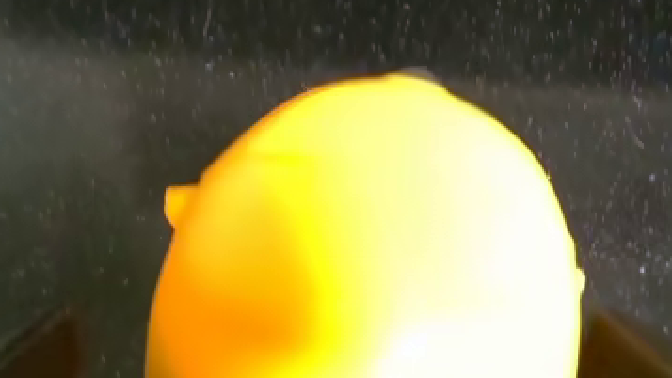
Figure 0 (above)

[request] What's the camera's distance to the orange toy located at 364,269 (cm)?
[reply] 7.8 cm
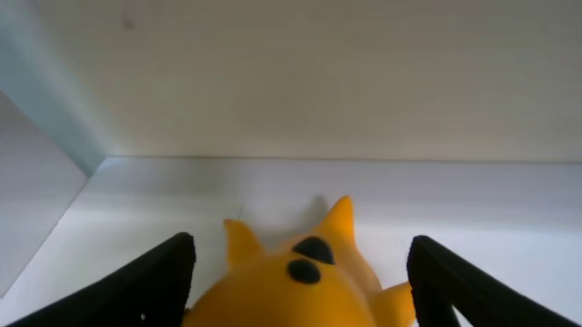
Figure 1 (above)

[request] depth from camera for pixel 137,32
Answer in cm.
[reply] 18.8 cm
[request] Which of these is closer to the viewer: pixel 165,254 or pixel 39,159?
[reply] pixel 165,254
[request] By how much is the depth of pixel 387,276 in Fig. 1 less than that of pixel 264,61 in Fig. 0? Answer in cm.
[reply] 5.6 cm
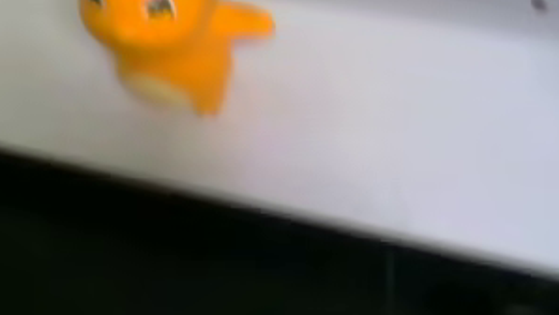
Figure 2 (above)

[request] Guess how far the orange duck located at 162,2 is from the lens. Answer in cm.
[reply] 24.5 cm
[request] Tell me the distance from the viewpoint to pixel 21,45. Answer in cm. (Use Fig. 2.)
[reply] 36.8 cm
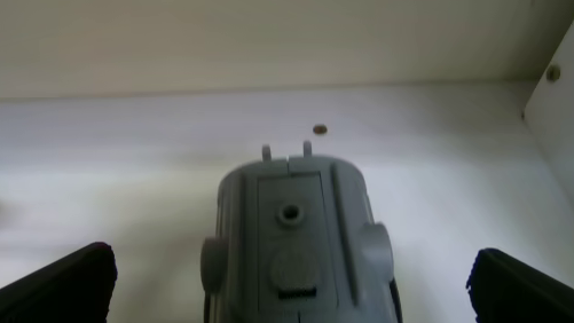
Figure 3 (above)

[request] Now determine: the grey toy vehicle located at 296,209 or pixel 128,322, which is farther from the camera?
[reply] pixel 128,322
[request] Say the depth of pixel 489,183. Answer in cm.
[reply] 17.1 cm
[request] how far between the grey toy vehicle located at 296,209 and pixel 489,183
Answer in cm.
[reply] 12.2 cm
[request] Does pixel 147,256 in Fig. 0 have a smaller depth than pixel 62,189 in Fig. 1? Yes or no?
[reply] yes
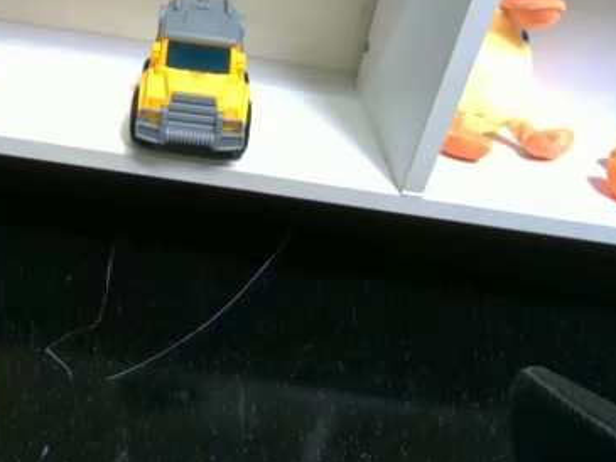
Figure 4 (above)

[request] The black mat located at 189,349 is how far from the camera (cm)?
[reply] 30.2 cm
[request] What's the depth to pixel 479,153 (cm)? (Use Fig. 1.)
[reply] 22.4 cm
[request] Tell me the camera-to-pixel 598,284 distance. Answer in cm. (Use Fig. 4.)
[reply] 47.1 cm
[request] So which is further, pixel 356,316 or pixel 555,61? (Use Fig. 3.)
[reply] pixel 555,61
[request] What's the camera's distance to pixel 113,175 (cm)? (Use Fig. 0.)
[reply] 22.0 cm
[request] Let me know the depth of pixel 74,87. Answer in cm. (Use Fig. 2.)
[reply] 35.7 cm
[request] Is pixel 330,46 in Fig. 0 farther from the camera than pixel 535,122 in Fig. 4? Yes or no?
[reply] no
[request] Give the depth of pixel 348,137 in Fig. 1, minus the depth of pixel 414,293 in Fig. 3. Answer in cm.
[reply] 8.8 cm
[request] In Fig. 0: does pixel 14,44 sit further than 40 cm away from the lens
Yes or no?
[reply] no
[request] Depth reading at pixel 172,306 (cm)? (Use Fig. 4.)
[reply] 32.7 cm
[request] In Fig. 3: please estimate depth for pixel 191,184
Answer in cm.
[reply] 18.2 cm
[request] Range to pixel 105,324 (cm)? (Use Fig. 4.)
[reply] 30.0 cm
